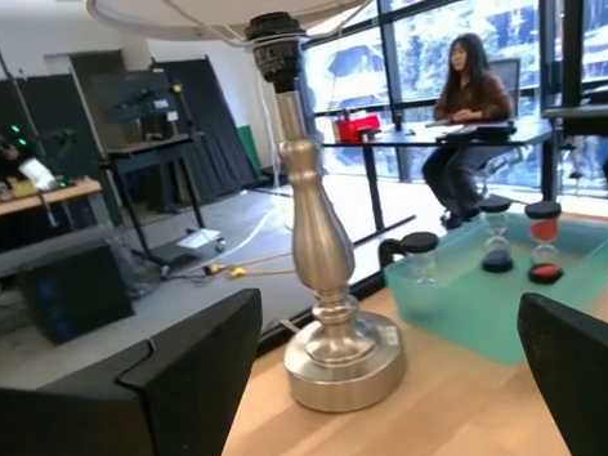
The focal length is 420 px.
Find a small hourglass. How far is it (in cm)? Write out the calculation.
Pixel: (544, 211)
Endpoints: (543, 201), (545, 283)
Size in pixels = sqrt((545 - 543)^2 + (283 - 201)^2) = 82 px
Physical size: about 10.9 cm
Depth = focal length * physical size / size in pixels = 420 * 10.9 / 82 = 55.8 cm
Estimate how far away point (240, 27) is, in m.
0.341
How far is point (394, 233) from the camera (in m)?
3.206
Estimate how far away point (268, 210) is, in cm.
457.3
